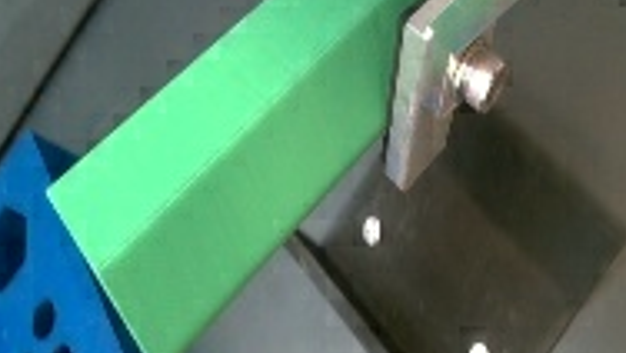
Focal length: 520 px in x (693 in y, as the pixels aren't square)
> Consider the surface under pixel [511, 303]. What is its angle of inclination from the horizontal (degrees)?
0°
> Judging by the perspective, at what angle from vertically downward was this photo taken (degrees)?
27°
